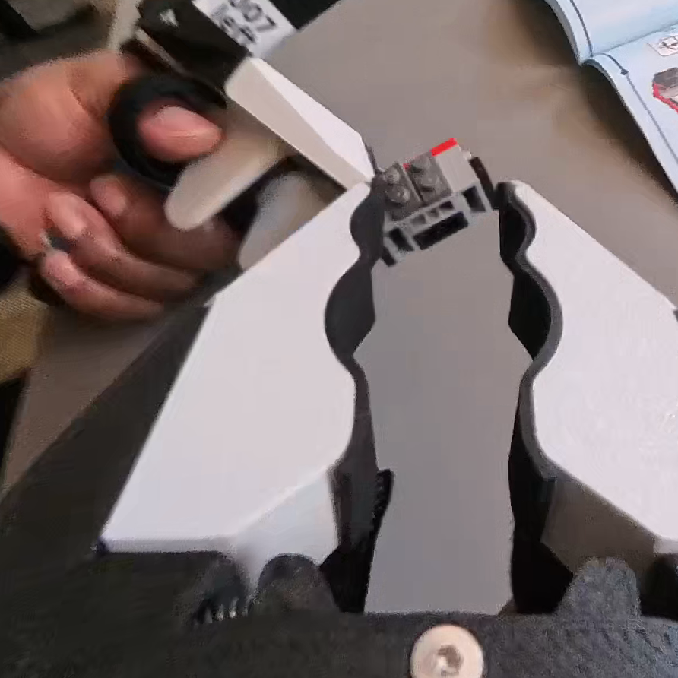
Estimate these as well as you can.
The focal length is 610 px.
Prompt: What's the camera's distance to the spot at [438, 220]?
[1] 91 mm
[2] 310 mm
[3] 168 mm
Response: 3

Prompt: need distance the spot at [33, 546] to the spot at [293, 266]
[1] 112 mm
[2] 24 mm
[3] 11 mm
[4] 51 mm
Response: 4

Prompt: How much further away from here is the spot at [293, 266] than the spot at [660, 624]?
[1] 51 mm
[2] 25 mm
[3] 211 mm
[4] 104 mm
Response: 1

